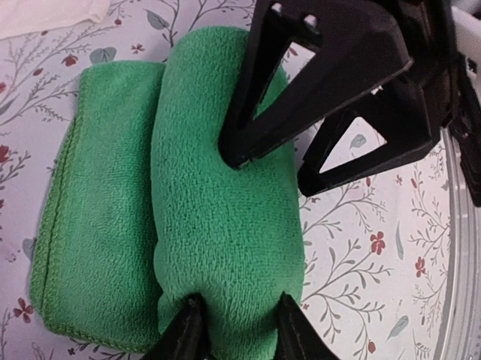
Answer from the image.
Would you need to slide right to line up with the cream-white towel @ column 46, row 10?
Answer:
no
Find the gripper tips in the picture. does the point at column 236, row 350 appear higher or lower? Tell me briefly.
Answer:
In the picture, the point at column 236, row 350 appears lower than the gripper tips.
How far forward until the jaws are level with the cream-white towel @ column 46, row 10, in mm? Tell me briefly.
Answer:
126 millimetres forward.
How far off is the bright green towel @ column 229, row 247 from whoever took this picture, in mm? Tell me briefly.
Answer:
Approximately 83 millimetres.
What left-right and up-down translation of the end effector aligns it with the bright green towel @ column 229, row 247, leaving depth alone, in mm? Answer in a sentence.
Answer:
3 millimetres to the left and 30 millimetres up should do it.
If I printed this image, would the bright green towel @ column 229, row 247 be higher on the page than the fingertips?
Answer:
Yes.
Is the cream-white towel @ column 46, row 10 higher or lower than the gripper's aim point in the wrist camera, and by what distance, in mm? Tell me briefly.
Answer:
Around 153 millimetres up, I think.
